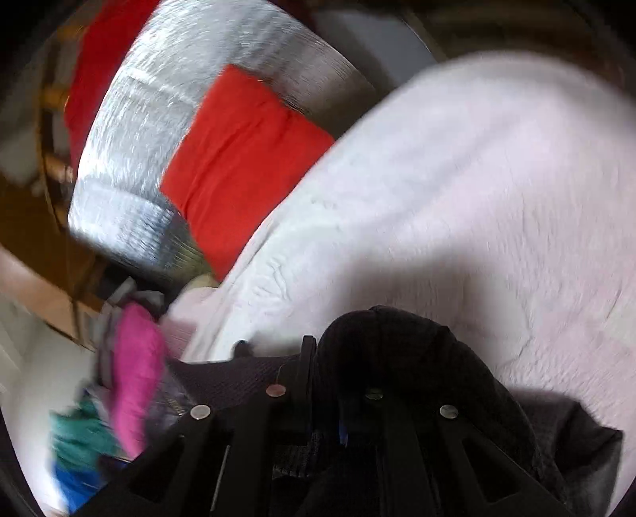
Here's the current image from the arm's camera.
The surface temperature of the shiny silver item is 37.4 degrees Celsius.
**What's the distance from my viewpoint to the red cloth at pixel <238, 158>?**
43.2 cm.

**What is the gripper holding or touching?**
It seems to be holding a piece of dark, crumpled fabric.

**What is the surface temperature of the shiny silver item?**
Its surface temperature is 37.4 degrees Celsius.

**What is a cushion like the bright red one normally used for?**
It is normally used for resting or leaning on comfortably, or as decoration.

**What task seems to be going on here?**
The gripper seems to be picking up or moving a dark cloth item, perhaps to tidy up.

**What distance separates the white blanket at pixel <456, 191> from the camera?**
14.2 cm.

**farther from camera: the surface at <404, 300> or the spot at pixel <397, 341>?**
The surface at <404, 300>.

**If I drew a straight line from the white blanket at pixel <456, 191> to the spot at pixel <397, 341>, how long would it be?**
11.3 cm.

